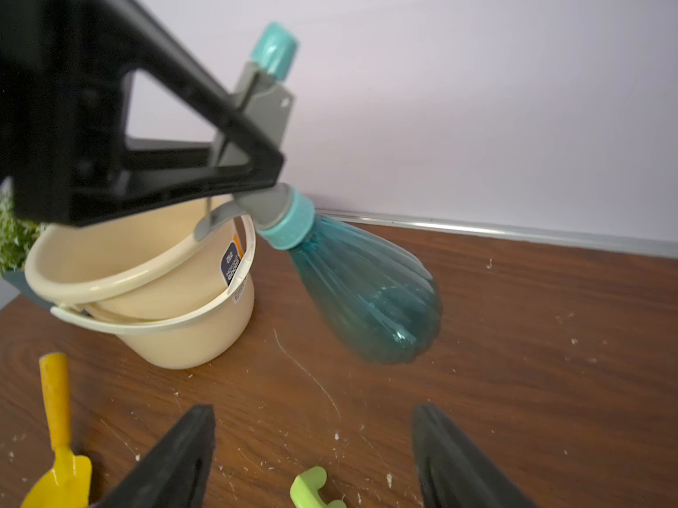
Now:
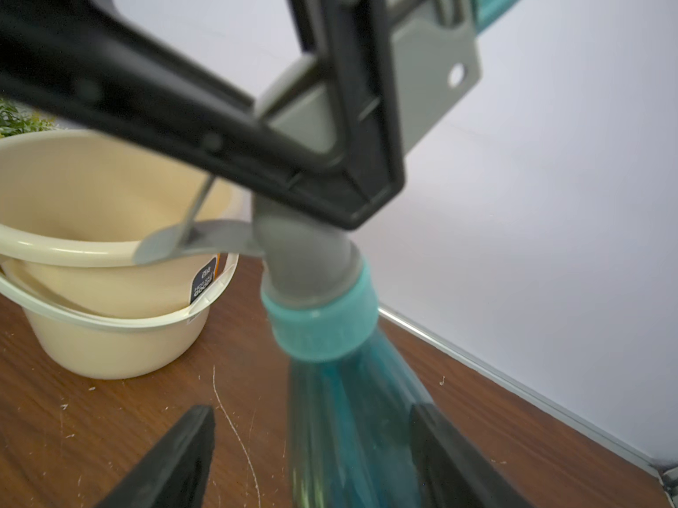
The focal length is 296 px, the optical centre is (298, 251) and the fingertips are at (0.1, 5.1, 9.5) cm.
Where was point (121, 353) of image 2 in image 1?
[197, 342]
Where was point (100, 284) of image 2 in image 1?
[156, 297]
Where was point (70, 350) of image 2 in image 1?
[163, 354]
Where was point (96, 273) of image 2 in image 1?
[150, 289]
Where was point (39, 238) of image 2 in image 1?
[102, 280]
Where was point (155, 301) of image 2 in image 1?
[201, 294]
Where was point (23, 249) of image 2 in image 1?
[94, 293]
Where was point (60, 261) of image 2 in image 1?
[122, 290]
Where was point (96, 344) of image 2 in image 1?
[177, 342]
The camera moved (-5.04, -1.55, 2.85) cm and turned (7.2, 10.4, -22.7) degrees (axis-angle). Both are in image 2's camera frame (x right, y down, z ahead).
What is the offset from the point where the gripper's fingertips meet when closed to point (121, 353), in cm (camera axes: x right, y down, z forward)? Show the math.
In image 1: (197, 342)
Lens distortion: small, but non-square pixels can throw off triangulation
Depth ≈ 26.9 cm
Right of the camera ≈ -16.2 cm
Down from the camera ≈ 8.7 cm
From the fingertips = (right, down, depth) - fingertips = (-16.2, 8.7, 26.9) - (0.1, 5.1, 9.5) = (-16.3, 3.6, 17.4) cm
Would the fingertips close on that exact spot? no
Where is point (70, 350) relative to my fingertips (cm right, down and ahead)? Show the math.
In image 1: (163, 354)
Lens distortion: small, but non-square pixels can throw off triangulation
Depth ≈ 25.7 cm
Right of the camera ≈ -20.0 cm
Down from the camera ≈ 8.1 cm
From the fingertips = (right, down, depth) - fingertips = (-20.0, 8.1, 25.7) - (0.1, 5.1, 9.5) = (-20.1, 3.0, 16.2) cm
Would the fingertips close on that exact spot? no
